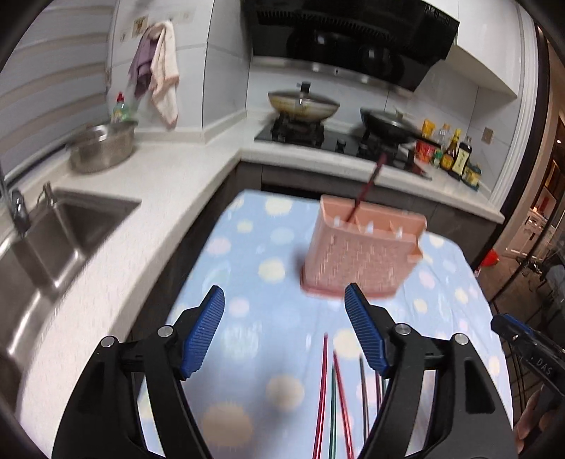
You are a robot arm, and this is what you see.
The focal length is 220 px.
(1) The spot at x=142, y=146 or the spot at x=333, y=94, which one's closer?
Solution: spot at x=142, y=146
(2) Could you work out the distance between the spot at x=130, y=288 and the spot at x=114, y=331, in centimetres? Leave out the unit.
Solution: 6.5
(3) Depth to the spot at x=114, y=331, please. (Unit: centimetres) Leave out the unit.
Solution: 18.3
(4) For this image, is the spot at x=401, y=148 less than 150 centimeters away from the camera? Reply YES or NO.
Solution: YES
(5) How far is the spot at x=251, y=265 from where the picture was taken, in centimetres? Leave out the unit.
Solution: 37.0
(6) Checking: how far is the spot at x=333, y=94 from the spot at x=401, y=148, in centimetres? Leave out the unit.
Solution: 46.9
